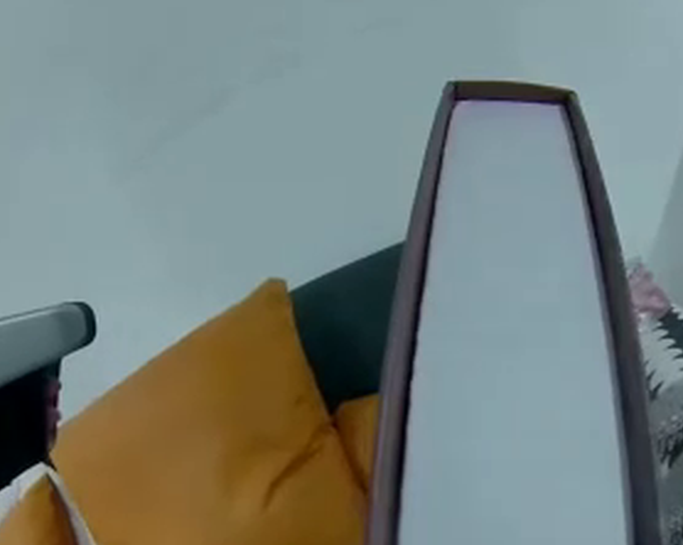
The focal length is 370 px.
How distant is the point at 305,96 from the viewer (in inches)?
21.53

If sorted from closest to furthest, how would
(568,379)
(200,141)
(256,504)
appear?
(568,379)
(256,504)
(200,141)

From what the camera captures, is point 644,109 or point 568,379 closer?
point 568,379

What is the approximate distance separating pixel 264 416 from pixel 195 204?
32.6 cm

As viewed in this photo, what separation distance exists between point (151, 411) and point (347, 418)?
0.28 m

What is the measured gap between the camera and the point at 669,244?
1.854ft

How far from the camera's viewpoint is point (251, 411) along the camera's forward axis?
46.2cm

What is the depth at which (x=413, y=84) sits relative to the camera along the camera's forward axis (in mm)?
534

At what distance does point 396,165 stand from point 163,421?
47.9 cm

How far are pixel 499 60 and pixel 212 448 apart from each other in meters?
0.66

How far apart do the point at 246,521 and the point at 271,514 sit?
0.04 metres

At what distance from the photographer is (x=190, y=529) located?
0.43 meters

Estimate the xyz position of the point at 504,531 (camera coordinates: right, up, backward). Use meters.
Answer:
(0.020, -0.034, -0.038)

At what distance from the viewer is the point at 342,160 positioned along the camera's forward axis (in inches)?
22.43

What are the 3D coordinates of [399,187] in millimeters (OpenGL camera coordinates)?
(81, 128, -578)

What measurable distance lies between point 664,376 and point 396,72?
1.686ft

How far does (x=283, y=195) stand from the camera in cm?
58.8

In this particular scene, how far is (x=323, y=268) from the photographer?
2.028 feet

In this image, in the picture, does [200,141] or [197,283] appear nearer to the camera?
[200,141]

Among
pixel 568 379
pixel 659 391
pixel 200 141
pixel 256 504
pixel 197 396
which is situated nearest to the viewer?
pixel 568 379

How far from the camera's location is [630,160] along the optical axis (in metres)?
0.53

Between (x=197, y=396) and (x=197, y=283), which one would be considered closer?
(x=197, y=396)

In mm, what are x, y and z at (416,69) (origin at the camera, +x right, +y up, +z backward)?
(86, 289, -528)
